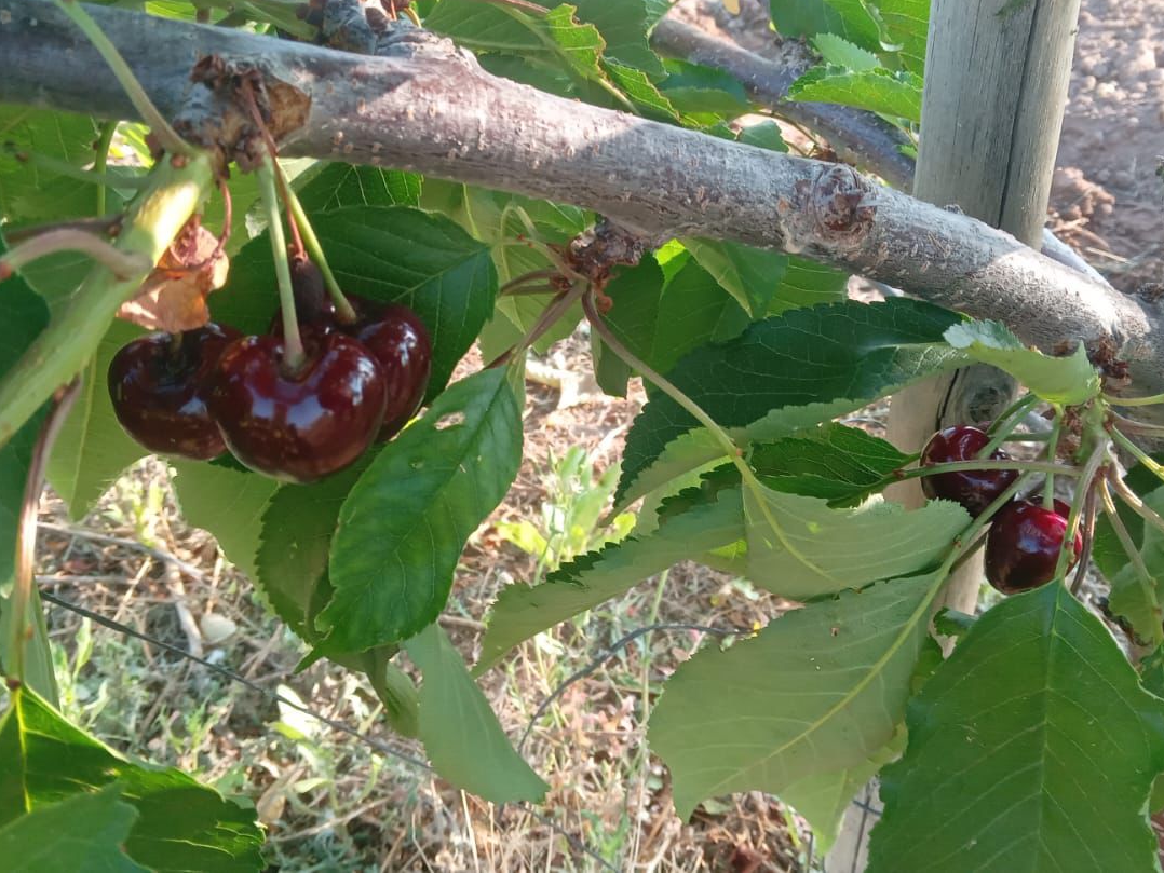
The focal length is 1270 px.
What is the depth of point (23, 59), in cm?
17.4
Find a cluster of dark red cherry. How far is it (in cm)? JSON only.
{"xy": [273, 397], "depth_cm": 18.8}
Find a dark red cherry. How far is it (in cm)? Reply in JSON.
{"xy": [298, 406], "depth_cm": 18.8}
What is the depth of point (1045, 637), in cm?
21.3
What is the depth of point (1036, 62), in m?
0.279
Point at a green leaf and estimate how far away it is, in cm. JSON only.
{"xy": [797, 371], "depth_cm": 24.4}
